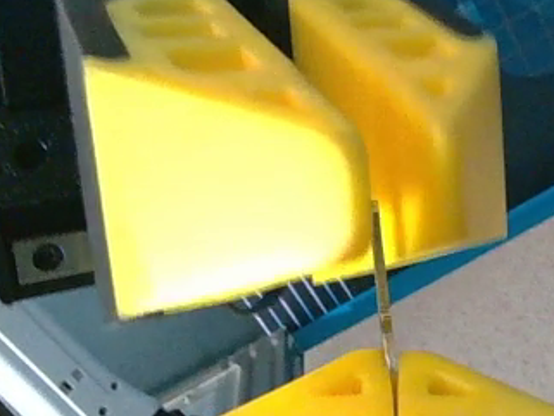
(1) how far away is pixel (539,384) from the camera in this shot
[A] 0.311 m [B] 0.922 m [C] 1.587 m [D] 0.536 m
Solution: D
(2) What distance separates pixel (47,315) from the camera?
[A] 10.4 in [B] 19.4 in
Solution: B
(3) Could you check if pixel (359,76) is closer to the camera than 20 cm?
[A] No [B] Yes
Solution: B
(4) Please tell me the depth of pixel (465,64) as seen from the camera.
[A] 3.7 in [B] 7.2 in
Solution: A
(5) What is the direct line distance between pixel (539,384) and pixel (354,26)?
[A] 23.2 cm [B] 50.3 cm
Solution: B
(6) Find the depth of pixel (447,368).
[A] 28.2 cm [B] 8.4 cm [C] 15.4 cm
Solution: B
